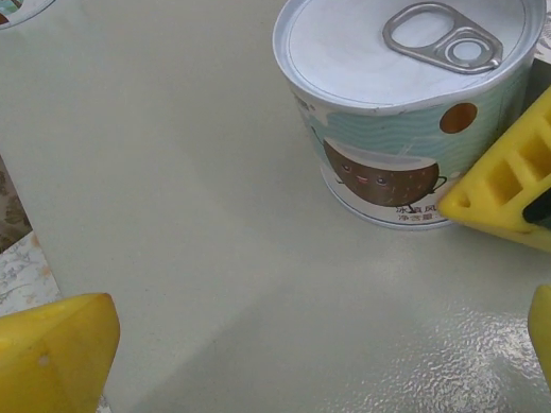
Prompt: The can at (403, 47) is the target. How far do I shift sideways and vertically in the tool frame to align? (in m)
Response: Move the gripper 0.021 m to the right and 0.052 m up.

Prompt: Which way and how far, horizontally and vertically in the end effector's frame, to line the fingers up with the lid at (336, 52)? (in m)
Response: To line the gripper up with the lid at (336, 52) in its own frame, it should move 0.004 m to the right and 0.049 m up.

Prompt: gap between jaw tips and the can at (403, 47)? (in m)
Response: I'd put it at 0.067 m.

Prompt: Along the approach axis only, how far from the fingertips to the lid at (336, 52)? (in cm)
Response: About 4.1 cm along the axis.

